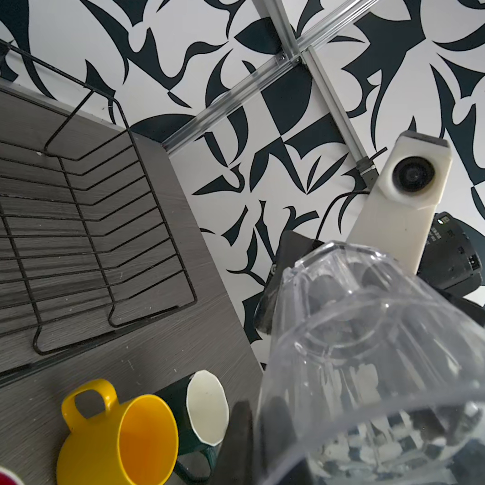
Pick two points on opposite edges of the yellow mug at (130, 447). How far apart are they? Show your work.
Real span: about 11.4 cm
Endpoints: (64, 442), (177, 451)
Span in pixels = sqrt((177 - 64)^2 + (451 - 442)^2) = 113 px
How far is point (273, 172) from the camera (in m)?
0.827
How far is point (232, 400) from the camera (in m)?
0.629
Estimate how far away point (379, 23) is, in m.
0.731
